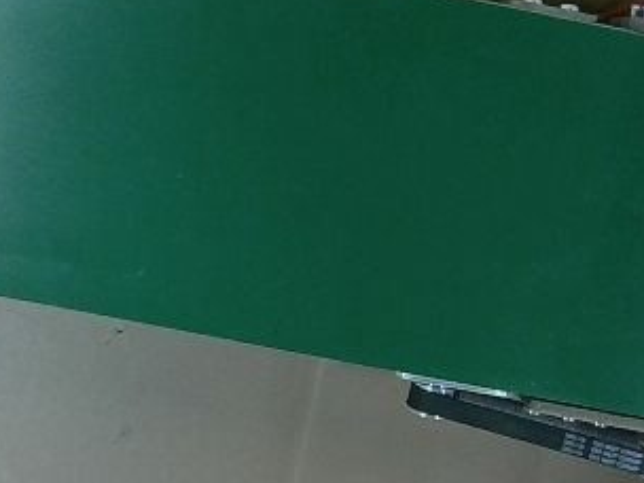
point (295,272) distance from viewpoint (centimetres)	39
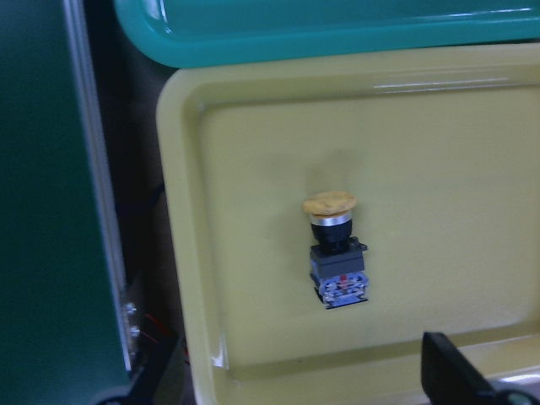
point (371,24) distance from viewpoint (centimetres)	25
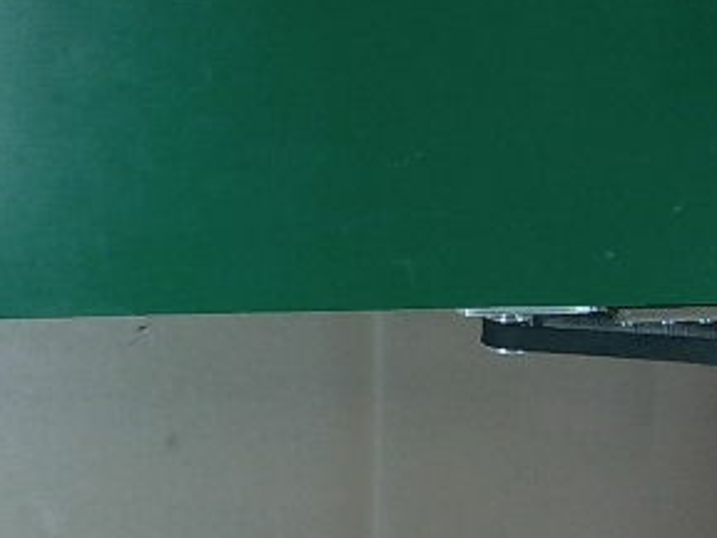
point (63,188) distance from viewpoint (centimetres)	39
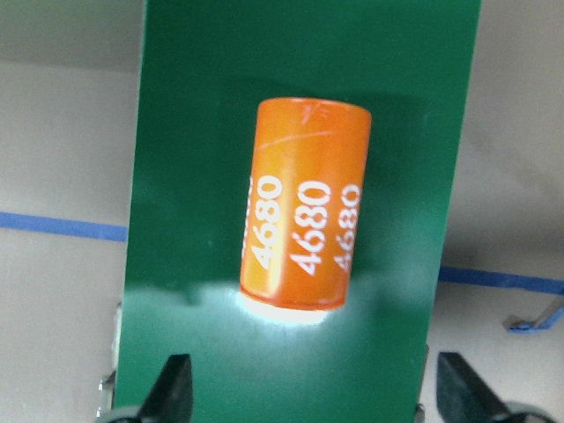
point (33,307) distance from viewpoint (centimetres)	26
